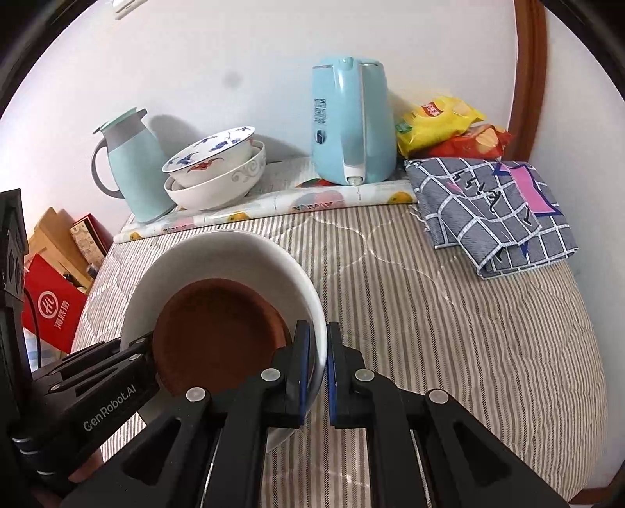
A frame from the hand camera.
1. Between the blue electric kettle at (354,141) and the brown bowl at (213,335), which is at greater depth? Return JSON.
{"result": "blue electric kettle"}
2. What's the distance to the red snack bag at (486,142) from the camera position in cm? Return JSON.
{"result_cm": 26.6}
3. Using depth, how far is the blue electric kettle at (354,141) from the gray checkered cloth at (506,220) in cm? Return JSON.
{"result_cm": 23.5}
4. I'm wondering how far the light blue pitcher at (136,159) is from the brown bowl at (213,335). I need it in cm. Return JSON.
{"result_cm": 42.3}
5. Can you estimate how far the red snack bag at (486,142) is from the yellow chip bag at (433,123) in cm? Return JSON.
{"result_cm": 10.1}
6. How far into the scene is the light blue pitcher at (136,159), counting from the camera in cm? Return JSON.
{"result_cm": 32.4}
